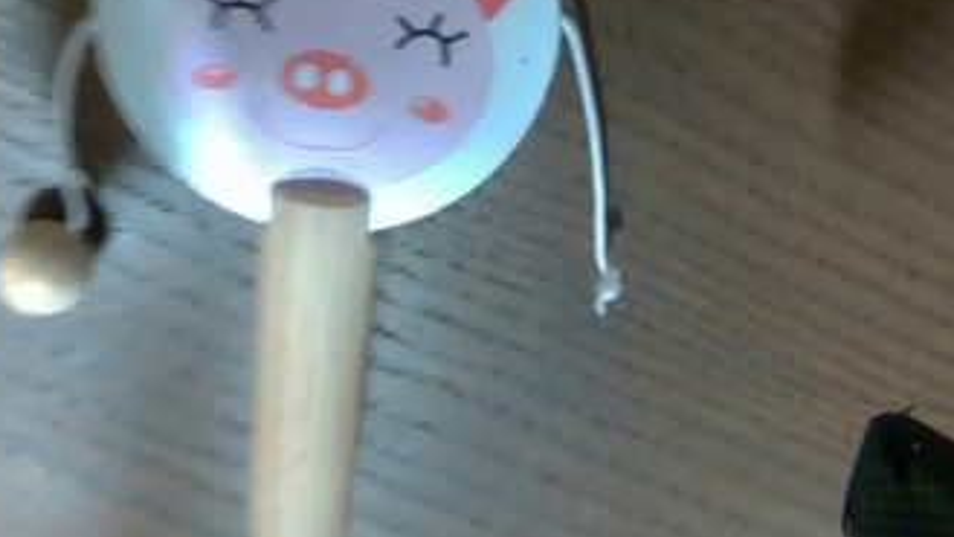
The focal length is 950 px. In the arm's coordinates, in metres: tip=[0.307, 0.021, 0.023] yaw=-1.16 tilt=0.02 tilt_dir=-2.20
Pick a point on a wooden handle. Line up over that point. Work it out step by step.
Wooden handle: pixel (314, 248)
Going straight down, the gripper lands at: (374, 315)
Error right in the image ≈ -0.007 m
Error up in the image ≈ 0.012 m
Image right, in the arm's axes = (cos(yaw), sin(yaw)) = (cos(-1.16), sin(-1.16)) = (0.399, -0.917)
Image up, in the arm's axes = (-sin(yaw), cos(yaw)) = (0.917, 0.399)
Move = error right × image right + error up × image up = -0.007 × (0.399, -0.917) + 0.012 × (0.917, 0.399) = (0.008, 0.011) m
New position = tip + move = (0.307, 0.021) + (0.008, 0.011) = (0.315, 0.032) m
Distance to move = √(0.008² + 0.011²) = 0.014 m
Lined up before moving (within 0.02 m)? 0.014 < 0.02, so yes
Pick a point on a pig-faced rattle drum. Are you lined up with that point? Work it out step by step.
Pig-faced rattle drum: pixel (329, 24)
Going straight down, the gripper lands at: (374, 315)
Error right in the image ≈ -0.004 m
Error up in the image ≈ 0.038 m
Image right, in the arm's axes = (cos(yaw), sin(yaw)) = (cos(-1.16), sin(-1.16)) = (0.399, -0.917)
Image up, in the arm's axes = (-sin(yaw), cos(yaw)) = (0.917, 0.399)
Move = error right × image right + error up × image up = -0.004 × (0.399, -0.917) + 0.038 × (0.917, 0.399) = (0.033, 0.019) m
New position = tip + move = (0.307, 0.021) + (0.033, 0.019) = (0.340, 0.040) m
Distance to move = √(0.033² + 0.019²) = 0.038 m
Lined up (within 0.02 m)? 0.038 ≥ 0.02, so no
